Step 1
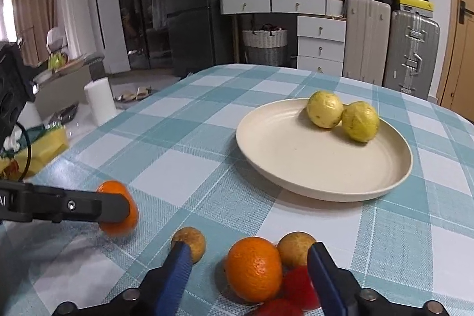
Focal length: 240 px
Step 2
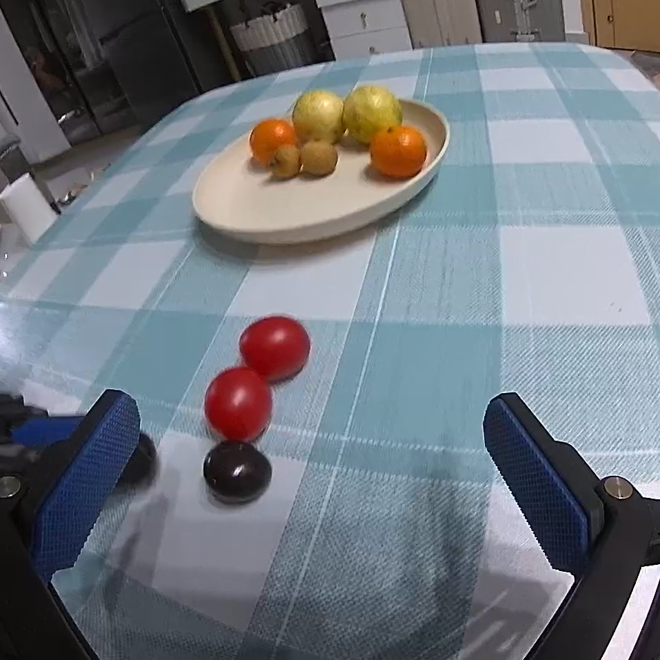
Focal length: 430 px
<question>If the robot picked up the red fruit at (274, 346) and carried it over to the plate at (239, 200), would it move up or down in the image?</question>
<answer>up</answer>
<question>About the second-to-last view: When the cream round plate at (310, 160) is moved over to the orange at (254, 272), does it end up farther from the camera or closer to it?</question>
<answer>closer</answer>
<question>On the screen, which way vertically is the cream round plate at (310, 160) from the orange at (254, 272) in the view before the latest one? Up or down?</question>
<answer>up</answer>
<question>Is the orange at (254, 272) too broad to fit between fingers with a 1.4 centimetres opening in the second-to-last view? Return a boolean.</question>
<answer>true</answer>
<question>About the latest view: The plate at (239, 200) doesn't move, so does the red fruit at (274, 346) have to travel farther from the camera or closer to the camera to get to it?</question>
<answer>farther</answer>
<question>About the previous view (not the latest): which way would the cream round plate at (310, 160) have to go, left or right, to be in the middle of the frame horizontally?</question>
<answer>left</answer>
